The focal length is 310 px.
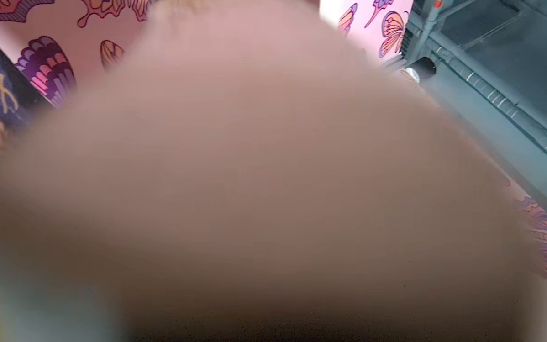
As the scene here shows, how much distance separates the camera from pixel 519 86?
8.176 feet

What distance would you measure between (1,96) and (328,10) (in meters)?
0.257

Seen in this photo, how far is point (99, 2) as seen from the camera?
444 mm

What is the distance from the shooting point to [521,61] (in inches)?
101.79

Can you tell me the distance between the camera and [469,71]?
96.32 inches

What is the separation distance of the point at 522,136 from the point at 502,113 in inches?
6.78

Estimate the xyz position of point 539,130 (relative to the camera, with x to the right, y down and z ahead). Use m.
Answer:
(1.516, -0.232, 2.197)

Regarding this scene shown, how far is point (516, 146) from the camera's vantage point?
7.891ft

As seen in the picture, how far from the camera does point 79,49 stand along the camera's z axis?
0.479 m

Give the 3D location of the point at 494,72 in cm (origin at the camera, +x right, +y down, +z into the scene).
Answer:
(151.2, -66.2, 254.8)

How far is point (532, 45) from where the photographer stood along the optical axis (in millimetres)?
2634

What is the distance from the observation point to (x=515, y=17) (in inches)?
104.18

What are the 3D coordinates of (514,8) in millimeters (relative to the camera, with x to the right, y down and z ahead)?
(1723, -1130, 2673)

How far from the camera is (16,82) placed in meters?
0.237
